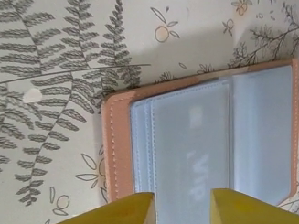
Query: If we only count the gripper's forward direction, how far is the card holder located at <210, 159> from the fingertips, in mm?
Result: 84 millimeters.
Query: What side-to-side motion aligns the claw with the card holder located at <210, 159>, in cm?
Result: 1.6 centimeters to the right.
